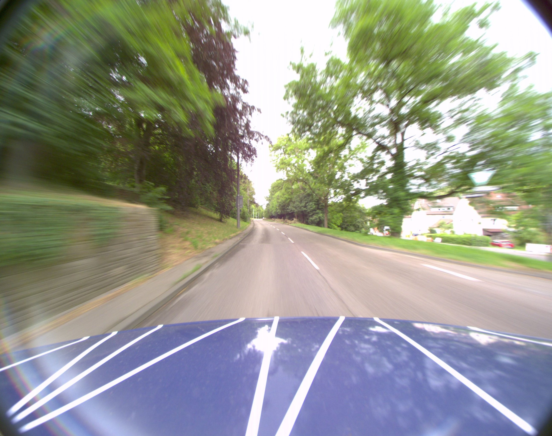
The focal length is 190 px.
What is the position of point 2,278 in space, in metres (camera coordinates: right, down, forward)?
(-3.31, 0.70, 2.34)

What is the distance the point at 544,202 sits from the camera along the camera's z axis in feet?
26.3

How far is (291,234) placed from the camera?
1855 cm

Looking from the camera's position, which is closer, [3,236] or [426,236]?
[3,236]

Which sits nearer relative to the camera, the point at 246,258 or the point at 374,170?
the point at 246,258

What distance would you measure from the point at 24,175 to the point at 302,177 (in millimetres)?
24842

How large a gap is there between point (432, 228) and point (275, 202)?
42.9 m

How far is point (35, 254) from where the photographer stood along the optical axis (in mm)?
2686

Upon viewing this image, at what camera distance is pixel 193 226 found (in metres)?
14.9

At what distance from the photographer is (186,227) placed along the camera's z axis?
44.4 feet

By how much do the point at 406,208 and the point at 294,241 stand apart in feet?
24.1

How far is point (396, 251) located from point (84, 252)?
32.5ft

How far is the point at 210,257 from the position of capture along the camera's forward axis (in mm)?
7841

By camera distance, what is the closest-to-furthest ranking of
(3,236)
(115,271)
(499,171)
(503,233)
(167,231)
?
1. (3,236)
2. (115,271)
3. (167,231)
4. (499,171)
5. (503,233)

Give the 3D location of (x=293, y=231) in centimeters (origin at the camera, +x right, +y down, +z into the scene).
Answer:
(192, 127, 2191)

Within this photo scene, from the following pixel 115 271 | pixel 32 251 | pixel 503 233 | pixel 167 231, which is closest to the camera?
pixel 32 251

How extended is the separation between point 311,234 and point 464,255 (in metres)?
11.3

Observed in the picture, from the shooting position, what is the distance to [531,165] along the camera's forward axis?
9358 millimetres

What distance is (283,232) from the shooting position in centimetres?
2073

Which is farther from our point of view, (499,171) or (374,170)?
(374,170)

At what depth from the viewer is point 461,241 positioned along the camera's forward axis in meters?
36.1

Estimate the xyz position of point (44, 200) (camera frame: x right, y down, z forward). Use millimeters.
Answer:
(-4413, -370, 3679)

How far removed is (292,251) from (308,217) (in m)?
29.9
